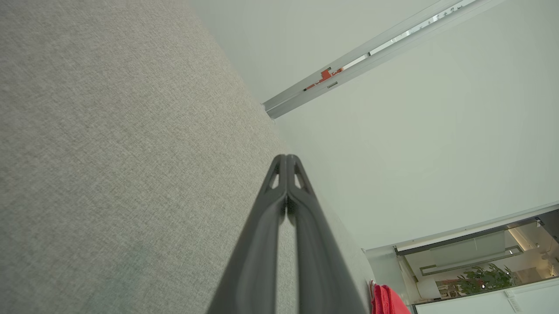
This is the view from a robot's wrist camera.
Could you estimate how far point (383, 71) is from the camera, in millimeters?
677 mm
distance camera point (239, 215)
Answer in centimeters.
23.9 cm
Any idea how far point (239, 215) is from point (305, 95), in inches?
23.3 in
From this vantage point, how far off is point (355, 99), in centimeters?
73.7 cm
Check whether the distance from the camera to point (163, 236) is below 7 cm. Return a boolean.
false
